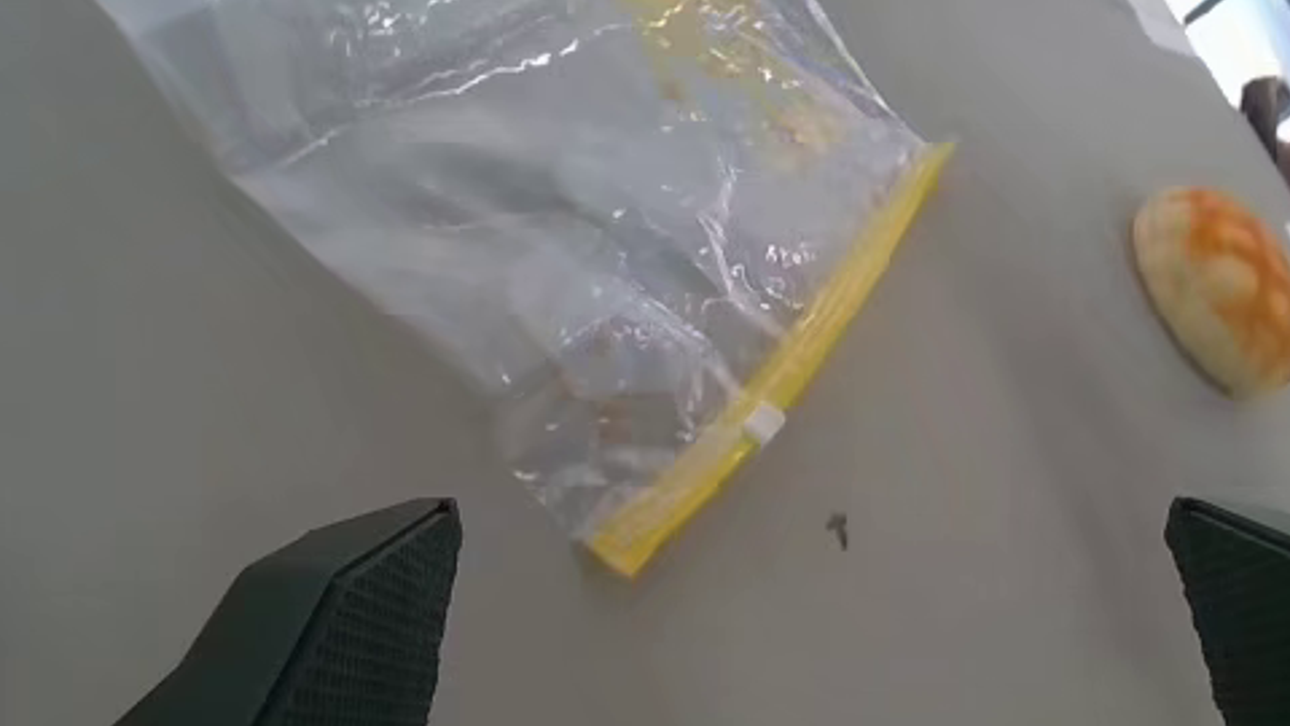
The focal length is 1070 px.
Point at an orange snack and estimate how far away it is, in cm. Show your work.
Position in the image: (1221, 283)
Endpoints: (1166, 190), (1284, 386)
Size in pixels = √((1284 − 1166)² + (386 − 190)²) = 229 px
Real size ≈ 9.4 cm
Distance from the camera = focal length × real size / size in pixels = 1070 × 9.4 / 229 = 43.9 cm
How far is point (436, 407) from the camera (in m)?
0.184
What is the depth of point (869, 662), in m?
0.223
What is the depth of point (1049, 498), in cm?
29.9
